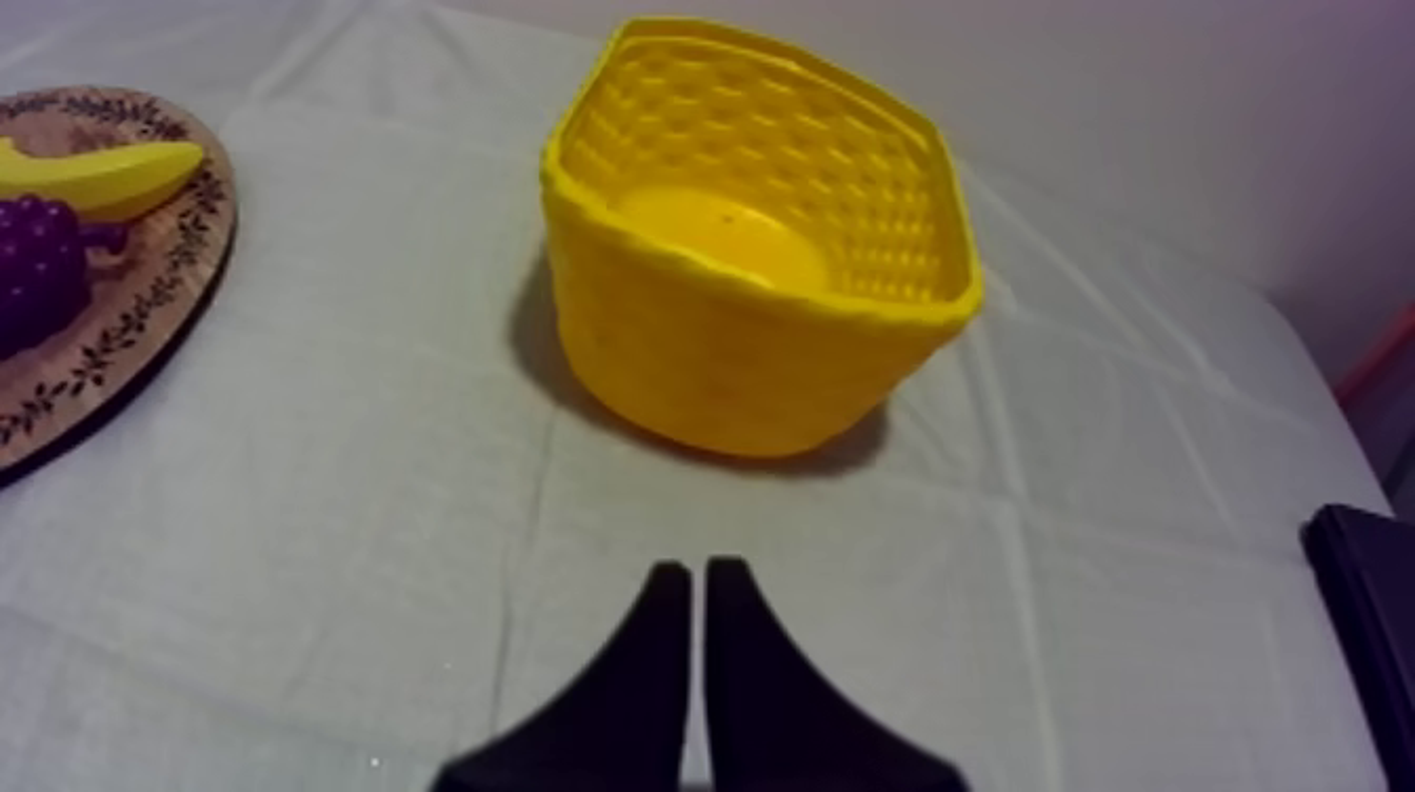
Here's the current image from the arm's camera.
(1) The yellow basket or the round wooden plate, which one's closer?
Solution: The round wooden plate.
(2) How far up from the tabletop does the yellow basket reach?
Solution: 4.0 in.
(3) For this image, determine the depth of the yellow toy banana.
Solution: 11.5 in.
